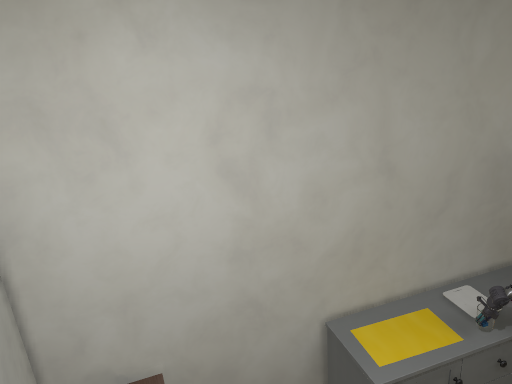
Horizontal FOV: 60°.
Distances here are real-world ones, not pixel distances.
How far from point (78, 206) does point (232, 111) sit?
2.080 feet

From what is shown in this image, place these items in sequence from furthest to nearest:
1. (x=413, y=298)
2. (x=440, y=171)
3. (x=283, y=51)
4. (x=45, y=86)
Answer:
(x=413, y=298)
(x=440, y=171)
(x=283, y=51)
(x=45, y=86)

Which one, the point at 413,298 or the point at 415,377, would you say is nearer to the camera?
the point at 415,377

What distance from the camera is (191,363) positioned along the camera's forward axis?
1.927 metres

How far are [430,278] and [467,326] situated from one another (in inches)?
12.44

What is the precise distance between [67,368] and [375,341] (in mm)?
1282

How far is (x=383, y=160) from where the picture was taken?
191.5 centimetres

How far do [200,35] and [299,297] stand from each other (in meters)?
1.194

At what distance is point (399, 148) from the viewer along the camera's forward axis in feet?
6.309

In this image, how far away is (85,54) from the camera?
138.5 centimetres

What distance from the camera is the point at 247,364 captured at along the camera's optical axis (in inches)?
80.25

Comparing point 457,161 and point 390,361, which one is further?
point 457,161

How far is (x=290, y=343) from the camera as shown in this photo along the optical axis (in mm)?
2086

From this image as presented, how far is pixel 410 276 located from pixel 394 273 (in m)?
0.107

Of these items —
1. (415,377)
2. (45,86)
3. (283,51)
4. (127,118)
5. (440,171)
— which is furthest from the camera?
(440,171)

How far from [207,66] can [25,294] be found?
1.029 meters

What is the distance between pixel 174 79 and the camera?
59.14 inches

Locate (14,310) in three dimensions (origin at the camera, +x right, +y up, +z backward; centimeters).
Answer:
(-86.0, -42.2, -158.0)

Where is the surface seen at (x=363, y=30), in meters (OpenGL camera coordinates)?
(0.407, 0.611, -1.679)

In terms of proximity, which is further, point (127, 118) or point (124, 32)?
point (127, 118)

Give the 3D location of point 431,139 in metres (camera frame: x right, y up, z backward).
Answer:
(0.778, 0.233, -1.967)

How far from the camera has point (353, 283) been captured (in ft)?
6.875

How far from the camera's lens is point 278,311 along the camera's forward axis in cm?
199.6
